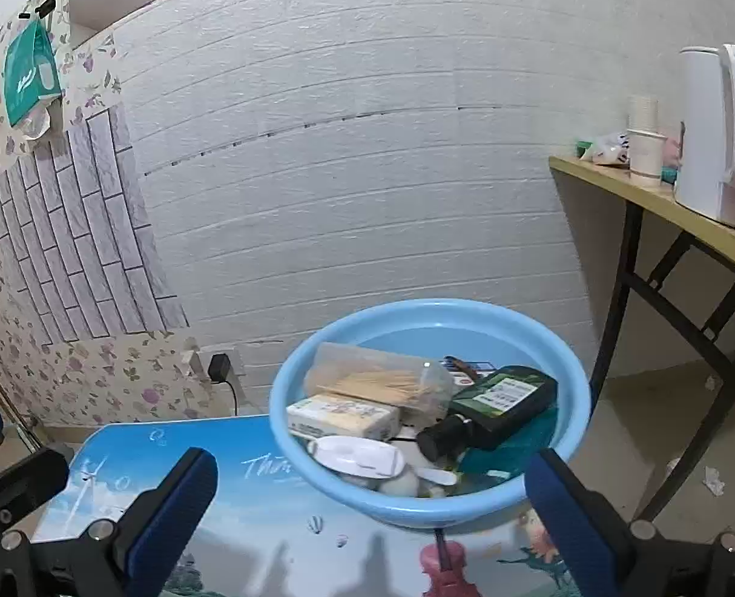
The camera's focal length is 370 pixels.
Prompt: Give the pixel coordinates of the pale carton.
Response: 342,416

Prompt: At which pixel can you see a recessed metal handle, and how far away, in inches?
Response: I don't see the recessed metal handle anywhere in the frame.

Prompt: Do you see a dark bottle anywhere? (yes/no)
Response: yes

Prompt: depth of the surface at 566,98
Measure in inches.
Response: The distance from the camera to the surface at 566,98 is 24.5 in.

Prompt: Point to a blue basin.
Response: 570,418

